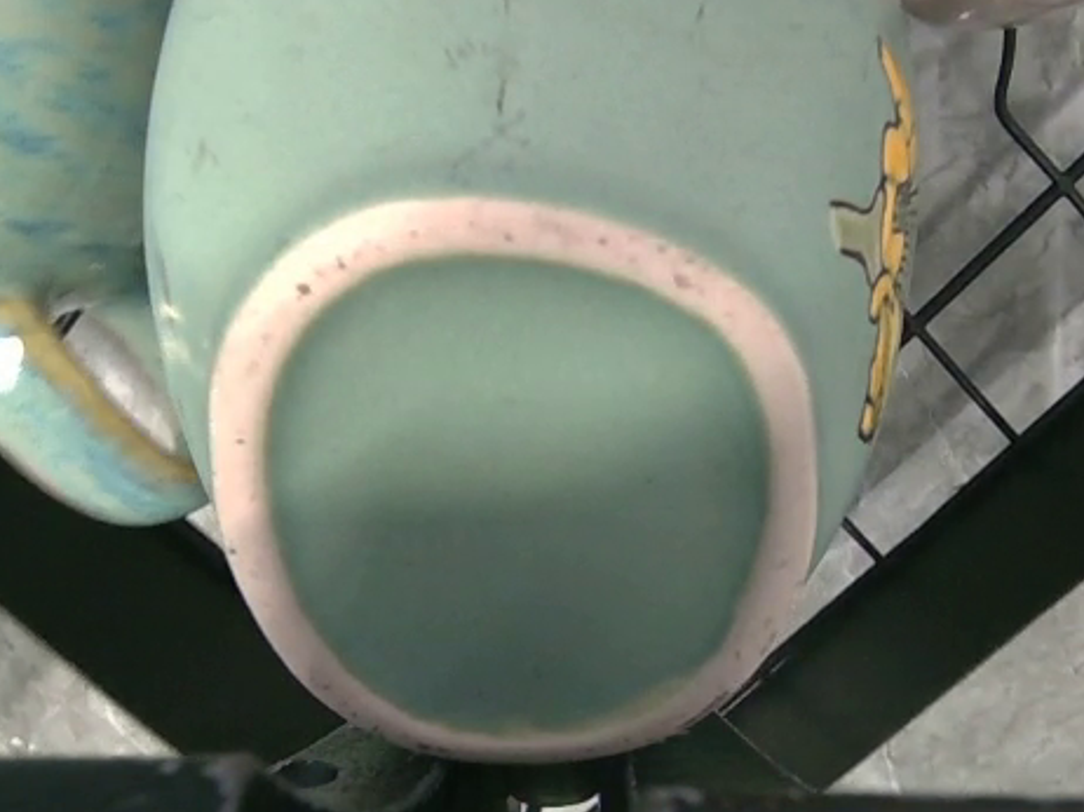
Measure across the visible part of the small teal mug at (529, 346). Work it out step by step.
Real size ≈ 6.1 cm
Edges: (163, 346), (895, 346)
Size in pixels = 895 − 163 = 732 px
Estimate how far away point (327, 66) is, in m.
0.064
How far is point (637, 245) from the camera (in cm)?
6.2
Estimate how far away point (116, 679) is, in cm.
16.2
